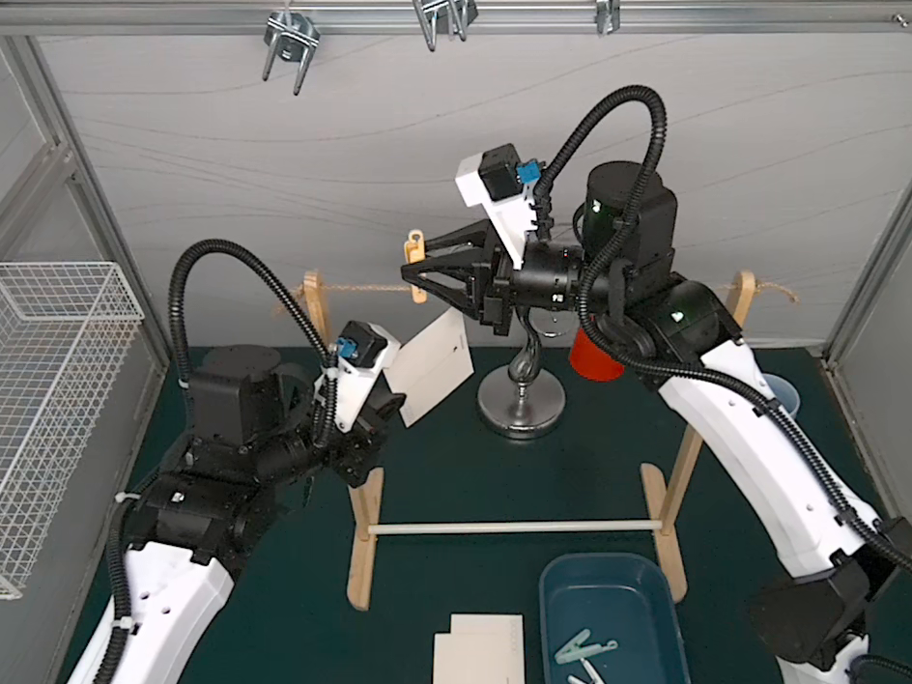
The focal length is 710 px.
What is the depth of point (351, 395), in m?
0.613
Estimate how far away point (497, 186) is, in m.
0.546
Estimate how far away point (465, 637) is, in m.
0.910
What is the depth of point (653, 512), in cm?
102.4
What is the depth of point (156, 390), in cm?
119.1
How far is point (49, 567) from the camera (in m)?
0.632
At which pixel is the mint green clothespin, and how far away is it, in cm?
(571, 652), 87.9 cm
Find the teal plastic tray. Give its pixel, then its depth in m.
(625, 599), 0.941 m
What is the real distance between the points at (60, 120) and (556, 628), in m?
0.920
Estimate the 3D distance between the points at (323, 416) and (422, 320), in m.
0.131
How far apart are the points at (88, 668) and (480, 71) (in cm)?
78.0
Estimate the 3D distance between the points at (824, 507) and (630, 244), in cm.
24.1
